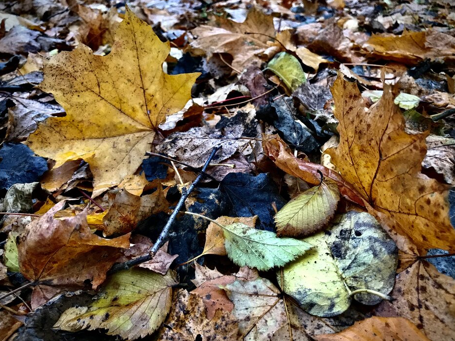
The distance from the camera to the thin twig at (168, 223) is 8.9 inches.
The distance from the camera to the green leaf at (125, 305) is 7.6 inches.
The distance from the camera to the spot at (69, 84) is 10.0 inches.
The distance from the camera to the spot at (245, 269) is 8.0 inches.
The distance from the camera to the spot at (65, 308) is 7.5 inches.
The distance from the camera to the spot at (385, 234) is 7.8 inches.
